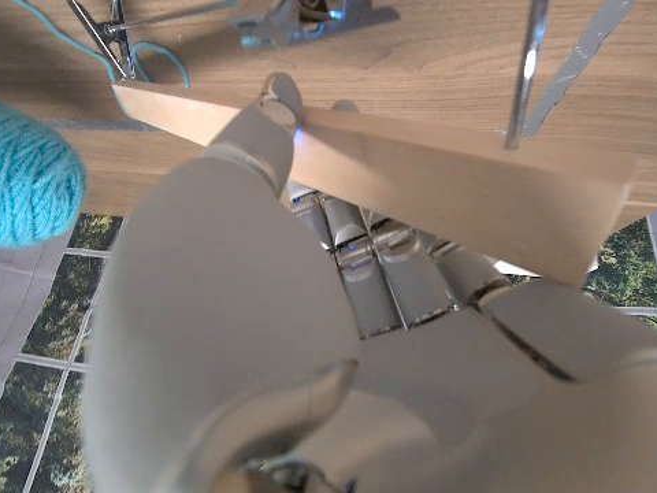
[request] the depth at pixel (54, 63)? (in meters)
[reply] About 0.306 m.
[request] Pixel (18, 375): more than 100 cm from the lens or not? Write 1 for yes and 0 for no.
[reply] 0
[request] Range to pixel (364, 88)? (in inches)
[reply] About 11.3 in.
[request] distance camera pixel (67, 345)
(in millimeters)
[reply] About 563 mm.
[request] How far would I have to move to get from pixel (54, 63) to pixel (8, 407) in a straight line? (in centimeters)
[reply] About 57.1 cm.
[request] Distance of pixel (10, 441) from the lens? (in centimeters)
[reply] About 51.7 cm.
